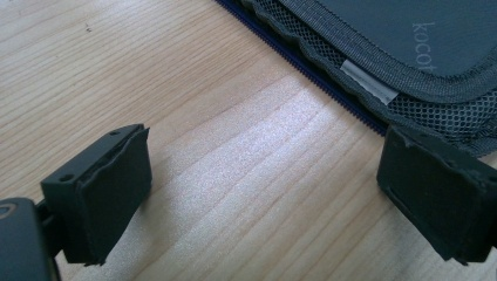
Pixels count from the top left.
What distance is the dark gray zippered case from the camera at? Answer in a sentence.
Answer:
From the lens, the dark gray zippered case is about 9.7 cm away.
